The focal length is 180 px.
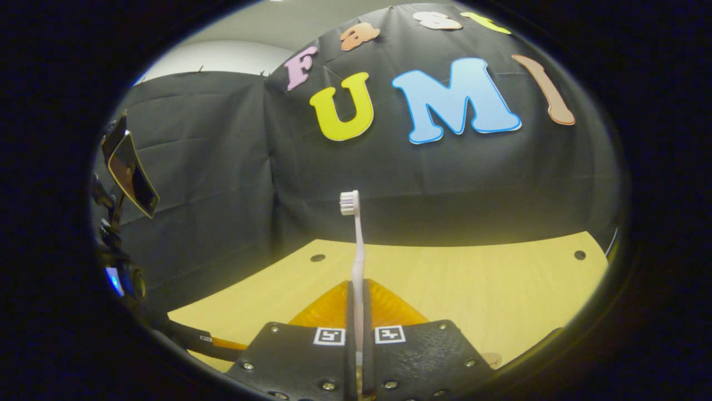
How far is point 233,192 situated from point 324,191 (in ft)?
1.592

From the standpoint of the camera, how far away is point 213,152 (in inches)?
26.10

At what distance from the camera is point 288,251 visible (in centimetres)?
94.5

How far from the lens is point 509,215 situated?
0.386 meters

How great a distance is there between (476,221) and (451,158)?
0.761ft

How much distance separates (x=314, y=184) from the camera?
0.815 meters

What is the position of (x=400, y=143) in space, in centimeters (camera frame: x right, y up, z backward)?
(14.6, 23.2, -55.1)

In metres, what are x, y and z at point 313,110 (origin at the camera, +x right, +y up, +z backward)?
(-0.196, 0.491, -0.695)

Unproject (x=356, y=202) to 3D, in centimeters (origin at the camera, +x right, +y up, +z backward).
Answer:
(0.0, 0.3, -16.6)

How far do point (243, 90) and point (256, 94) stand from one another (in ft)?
0.341

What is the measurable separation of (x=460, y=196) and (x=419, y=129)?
0.271 meters

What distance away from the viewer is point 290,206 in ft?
3.008

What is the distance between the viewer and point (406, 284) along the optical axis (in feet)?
1.241

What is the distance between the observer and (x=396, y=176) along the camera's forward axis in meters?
0.593

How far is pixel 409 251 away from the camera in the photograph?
1.782 ft

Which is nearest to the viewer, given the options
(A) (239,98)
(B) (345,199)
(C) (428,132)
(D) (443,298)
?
(B) (345,199)

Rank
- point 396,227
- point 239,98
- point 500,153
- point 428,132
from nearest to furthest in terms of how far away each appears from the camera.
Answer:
1. point 500,153
2. point 428,132
3. point 396,227
4. point 239,98

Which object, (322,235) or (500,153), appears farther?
(322,235)

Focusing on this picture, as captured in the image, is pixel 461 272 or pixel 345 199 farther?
pixel 461 272

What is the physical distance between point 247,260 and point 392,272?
75.9 cm

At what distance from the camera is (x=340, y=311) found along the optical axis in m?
0.091

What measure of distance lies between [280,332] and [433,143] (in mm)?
579

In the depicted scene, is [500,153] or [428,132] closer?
[500,153]
